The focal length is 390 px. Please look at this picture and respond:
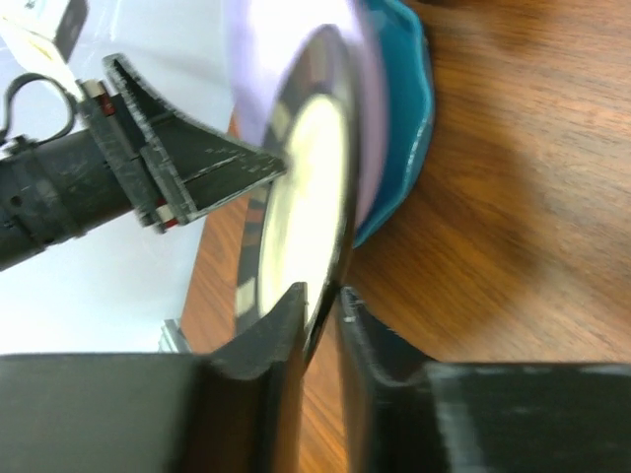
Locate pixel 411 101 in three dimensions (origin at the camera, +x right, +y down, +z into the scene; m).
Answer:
(0.053, -0.086, 0.234)

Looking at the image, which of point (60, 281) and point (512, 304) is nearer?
point (512, 304)

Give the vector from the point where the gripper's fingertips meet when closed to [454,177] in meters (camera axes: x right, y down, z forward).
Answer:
(0.079, -0.057, 0.082)

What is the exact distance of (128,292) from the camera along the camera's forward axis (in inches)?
20.56

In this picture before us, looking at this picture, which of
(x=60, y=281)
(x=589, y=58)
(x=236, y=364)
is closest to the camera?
(x=236, y=364)

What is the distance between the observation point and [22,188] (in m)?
0.207

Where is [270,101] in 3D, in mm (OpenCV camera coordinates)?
(-47, -126, 345)

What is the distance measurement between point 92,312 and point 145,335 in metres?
0.094

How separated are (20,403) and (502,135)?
0.227 m

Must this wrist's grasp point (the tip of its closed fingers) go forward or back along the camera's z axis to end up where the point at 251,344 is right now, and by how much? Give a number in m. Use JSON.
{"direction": "back", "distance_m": 0.064}

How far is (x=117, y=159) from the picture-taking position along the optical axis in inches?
8.46

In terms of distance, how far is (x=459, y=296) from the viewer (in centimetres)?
23.0

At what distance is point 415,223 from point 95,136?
0.644 feet

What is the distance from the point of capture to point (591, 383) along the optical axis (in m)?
0.032

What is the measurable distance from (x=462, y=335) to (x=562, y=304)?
2.30 inches

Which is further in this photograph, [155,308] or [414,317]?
[155,308]

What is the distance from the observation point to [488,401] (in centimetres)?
3.2

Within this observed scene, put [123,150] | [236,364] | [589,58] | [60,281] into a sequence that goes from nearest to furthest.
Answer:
[236,364] < [589,58] < [123,150] < [60,281]

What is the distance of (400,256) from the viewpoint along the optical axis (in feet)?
0.858

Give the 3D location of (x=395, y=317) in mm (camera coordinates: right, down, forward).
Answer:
(50, 51, 265)

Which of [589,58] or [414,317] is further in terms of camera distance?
[414,317]

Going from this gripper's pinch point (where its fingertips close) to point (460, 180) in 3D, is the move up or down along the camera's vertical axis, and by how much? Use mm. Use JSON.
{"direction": "up", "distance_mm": 54}

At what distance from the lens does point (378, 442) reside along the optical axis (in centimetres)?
6.4

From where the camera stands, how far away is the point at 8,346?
1.531 feet

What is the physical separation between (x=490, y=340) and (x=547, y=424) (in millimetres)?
205

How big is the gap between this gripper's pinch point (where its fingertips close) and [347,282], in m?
0.152

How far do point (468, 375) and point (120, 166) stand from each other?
0.749 feet
